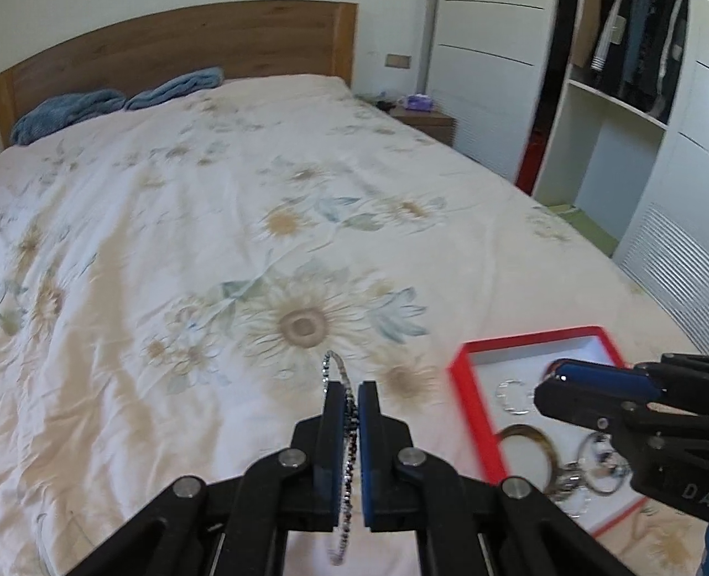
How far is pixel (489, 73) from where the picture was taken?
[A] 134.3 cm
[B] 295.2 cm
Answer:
A
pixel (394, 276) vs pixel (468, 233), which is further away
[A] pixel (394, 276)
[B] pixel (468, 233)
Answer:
B
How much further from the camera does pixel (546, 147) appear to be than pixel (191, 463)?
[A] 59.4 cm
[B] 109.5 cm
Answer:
B
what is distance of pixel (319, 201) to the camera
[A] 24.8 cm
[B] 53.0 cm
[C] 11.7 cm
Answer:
B
